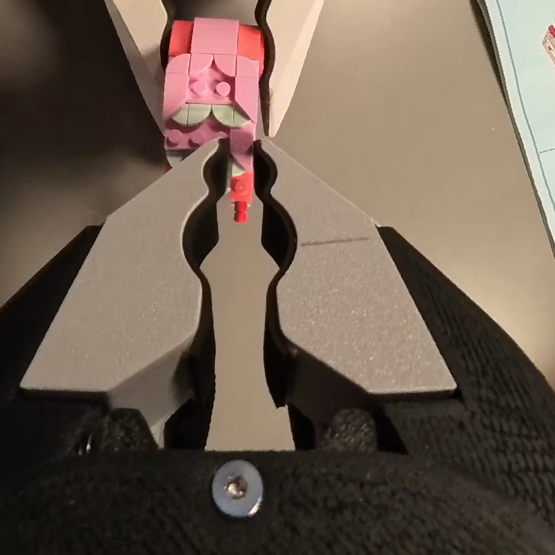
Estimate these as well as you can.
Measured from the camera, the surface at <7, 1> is 7 inches away.
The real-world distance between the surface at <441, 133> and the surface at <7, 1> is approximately 9 inches.
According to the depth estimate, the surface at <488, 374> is 3 inches from the camera.
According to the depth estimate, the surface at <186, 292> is 3 inches from the camera.
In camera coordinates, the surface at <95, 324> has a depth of 3 inches.
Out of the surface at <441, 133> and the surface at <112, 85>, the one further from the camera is the surface at <441, 133>.
